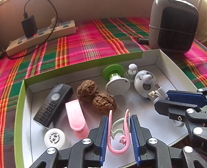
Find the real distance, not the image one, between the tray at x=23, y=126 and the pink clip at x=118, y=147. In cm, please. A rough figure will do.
12
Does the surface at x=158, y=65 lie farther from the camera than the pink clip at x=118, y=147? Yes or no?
Yes.
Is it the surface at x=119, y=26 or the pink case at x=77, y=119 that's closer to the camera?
pink case at x=77, y=119
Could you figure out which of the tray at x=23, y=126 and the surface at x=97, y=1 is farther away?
surface at x=97, y=1
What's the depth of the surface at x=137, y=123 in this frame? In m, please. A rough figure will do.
0.10
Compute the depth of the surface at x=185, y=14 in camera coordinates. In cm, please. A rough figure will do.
16
